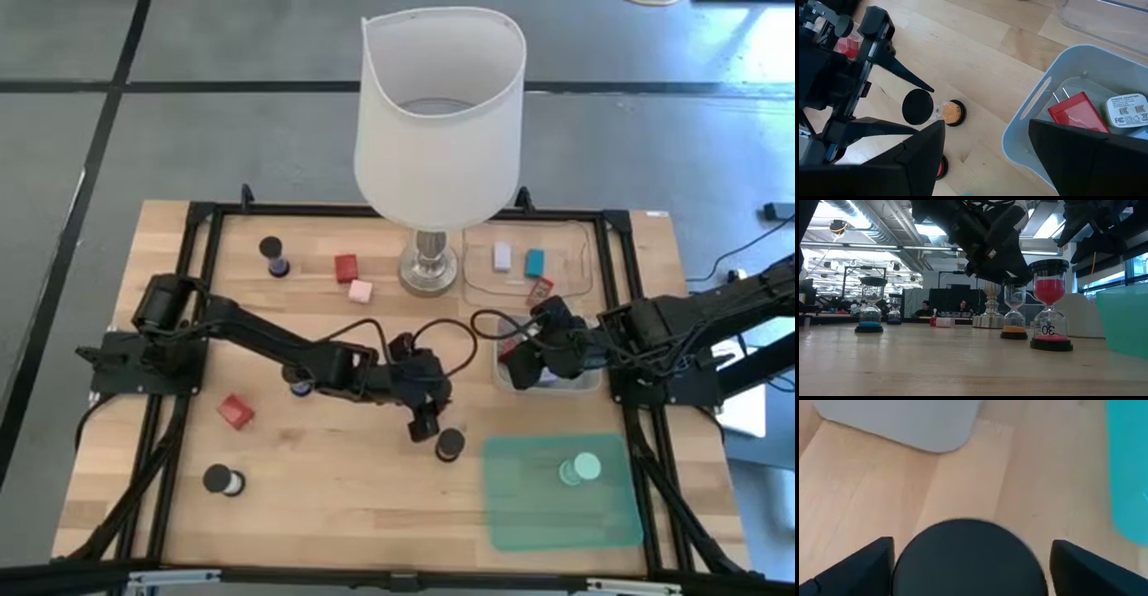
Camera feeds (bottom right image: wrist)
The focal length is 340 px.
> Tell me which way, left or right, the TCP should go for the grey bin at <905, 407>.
Left
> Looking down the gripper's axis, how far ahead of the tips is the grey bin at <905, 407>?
Roughly 11.5 cm
